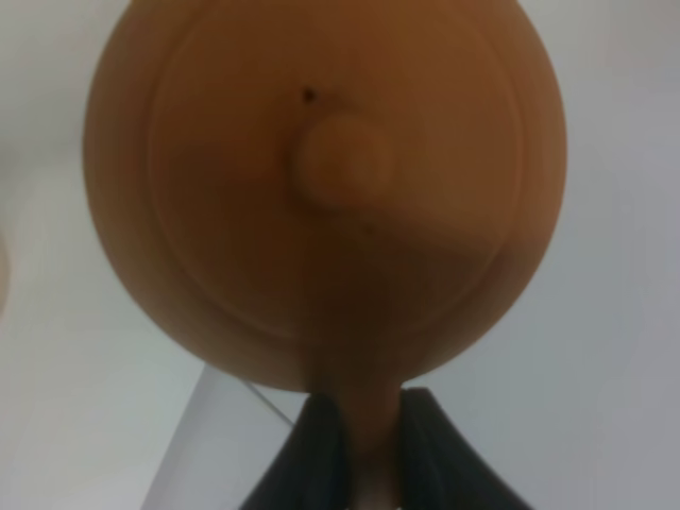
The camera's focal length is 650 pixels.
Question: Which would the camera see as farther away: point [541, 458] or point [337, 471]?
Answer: point [541, 458]

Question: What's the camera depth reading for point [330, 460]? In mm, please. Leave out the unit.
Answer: 91

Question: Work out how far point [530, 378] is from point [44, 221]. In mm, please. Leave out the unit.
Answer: 229

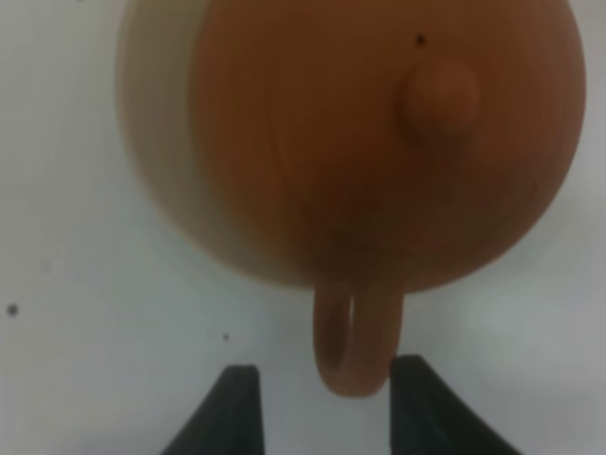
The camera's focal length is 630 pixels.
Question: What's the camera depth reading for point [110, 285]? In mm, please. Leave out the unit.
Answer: 181

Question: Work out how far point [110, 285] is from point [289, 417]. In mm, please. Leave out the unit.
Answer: 70

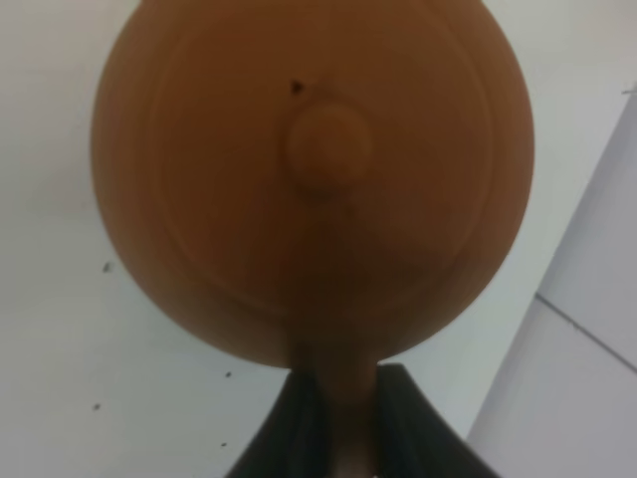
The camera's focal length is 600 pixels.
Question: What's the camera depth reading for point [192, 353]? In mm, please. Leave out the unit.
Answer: 289

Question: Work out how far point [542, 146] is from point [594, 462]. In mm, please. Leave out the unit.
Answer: 270

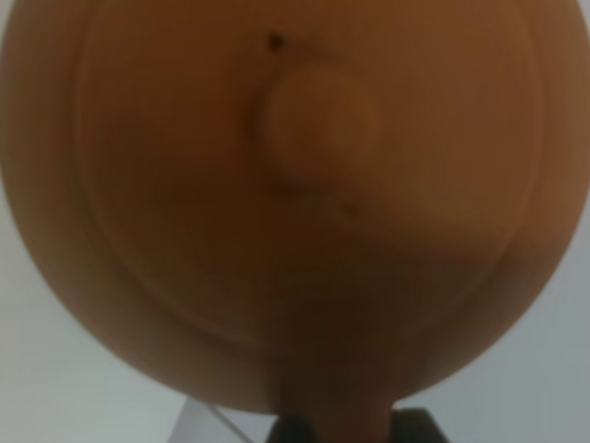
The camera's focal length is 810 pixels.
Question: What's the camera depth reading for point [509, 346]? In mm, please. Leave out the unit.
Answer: 325

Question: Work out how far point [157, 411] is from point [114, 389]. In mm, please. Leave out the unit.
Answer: 56

